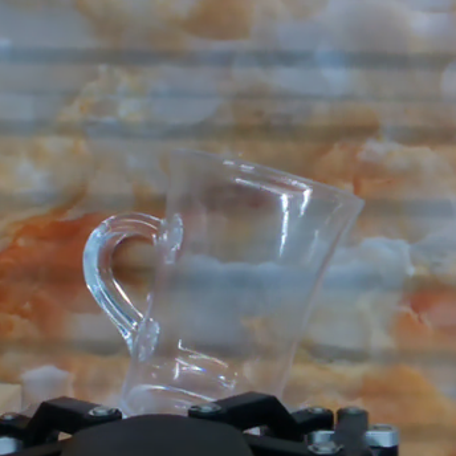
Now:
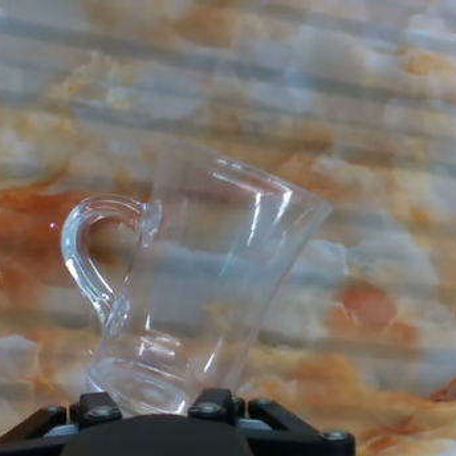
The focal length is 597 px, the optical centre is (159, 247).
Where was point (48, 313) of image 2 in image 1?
[78, 341]
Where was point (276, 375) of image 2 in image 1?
[335, 394]
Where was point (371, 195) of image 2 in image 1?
[435, 179]
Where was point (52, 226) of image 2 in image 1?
[74, 251]
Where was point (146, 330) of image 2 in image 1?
[180, 352]
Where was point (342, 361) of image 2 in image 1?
[415, 373]
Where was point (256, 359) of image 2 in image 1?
[310, 378]
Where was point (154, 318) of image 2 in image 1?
[187, 338]
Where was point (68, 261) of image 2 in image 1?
[92, 286]
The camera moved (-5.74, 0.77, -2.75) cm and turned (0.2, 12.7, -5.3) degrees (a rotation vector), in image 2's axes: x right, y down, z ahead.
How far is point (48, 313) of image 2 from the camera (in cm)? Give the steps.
Match in image 1: (78, 341)
Lens distortion: small
Corrected for the turn = (78, 341) rotated by (-0.2, -12.7, 5.3) degrees = (-72, 334)
Parallax in x = -72 − 48 = -120 px
Pixels from centre = -72 − 159 = -231 px
Depth = (focal length × move right − pixels from centre × move ahead) / parallax = (597 × (-5.74) − (-231) × (-2.75)) / (-120) = (-3426.78 − 635.25) / (-120) = -4062.03 / (-120) = 33.9 cm
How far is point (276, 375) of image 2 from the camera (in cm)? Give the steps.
Match in image 1: (335, 394)
Lens distortion: small
Corrected for the turn = (335, 394) rotated by (-0.2, -12.7, 5.3) degrees = (184, 400)
Parallax in x = 184 − 276 = -92 px
Pixels from centre = 184 − 159 = 25 px
Depth = (focal length × move right − pixels from centre × move ahead) / parallax = (597 × (-5.74) − 25 × (-2.75)) / (-92) = (-3426.78 − (-68.75)) / (-92) = -3358.03 / (-92) = 36.5 cm
